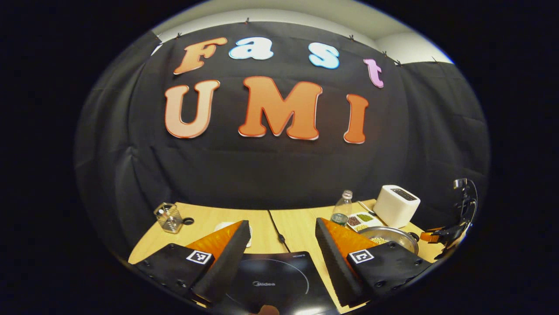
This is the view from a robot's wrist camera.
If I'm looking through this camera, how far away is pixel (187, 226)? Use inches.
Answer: 16.5
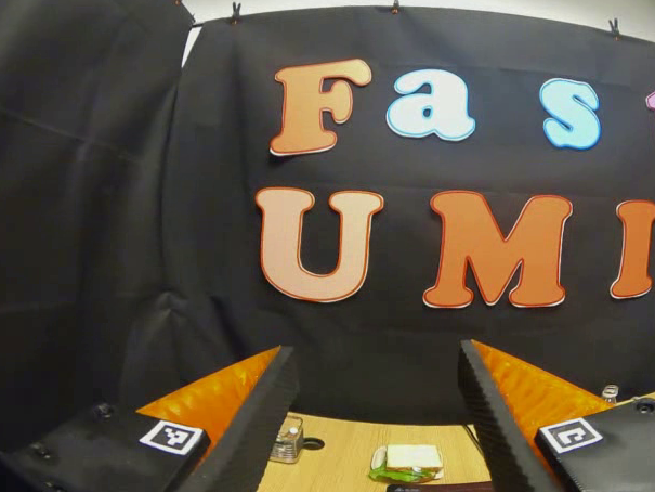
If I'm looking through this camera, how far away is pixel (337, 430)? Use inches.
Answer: 29.3
